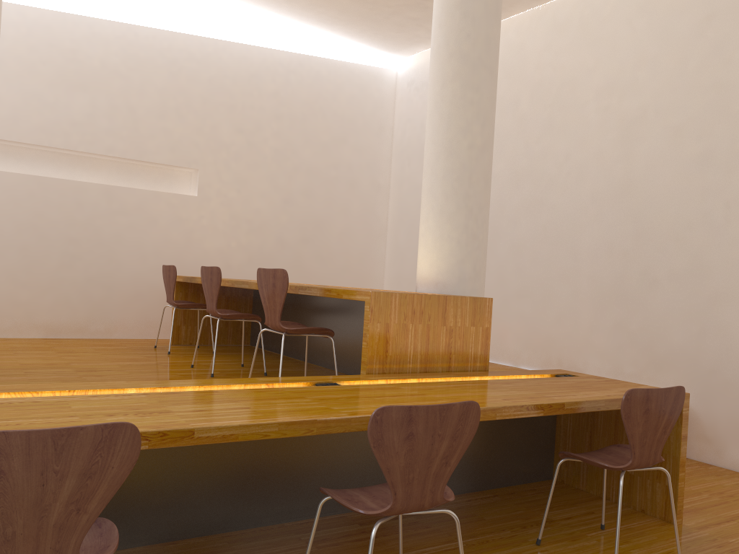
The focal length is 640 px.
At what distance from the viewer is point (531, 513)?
2962 millimetres

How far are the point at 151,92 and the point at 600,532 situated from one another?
519cm

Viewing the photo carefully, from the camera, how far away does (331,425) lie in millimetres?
1934

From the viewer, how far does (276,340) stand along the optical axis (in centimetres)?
547

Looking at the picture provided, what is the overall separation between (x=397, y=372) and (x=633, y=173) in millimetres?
2752

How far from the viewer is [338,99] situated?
22.9 feet

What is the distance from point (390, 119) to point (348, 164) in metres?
0.80

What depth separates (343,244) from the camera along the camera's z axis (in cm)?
707

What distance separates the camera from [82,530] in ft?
4.34

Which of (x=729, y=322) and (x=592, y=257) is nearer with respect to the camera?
(x=729, y=322)

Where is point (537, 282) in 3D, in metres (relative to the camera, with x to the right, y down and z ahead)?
(1.42, 0.05, 5.42)

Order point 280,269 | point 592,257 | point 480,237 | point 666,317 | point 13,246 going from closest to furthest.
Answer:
1. point 280,269
2. point 480,237
3. point 666,317
4. point 592,257
5. point 13,246

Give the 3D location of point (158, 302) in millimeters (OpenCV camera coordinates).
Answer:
(-1979, 240, 6001)

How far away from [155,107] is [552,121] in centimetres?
358

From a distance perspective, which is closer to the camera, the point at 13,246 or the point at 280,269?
the point at 280,269

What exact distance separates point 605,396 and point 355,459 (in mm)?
1110

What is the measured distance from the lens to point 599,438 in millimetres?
3304

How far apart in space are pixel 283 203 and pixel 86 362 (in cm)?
292

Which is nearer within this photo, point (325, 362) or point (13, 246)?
point (325, 362)

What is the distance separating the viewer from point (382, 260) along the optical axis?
24.1 ft

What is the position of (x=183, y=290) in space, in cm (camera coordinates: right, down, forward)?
(-163, 12, 561)

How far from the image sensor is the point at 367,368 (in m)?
2.93

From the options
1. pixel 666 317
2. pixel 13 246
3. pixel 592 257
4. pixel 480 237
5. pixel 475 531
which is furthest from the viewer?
pixel 13 246
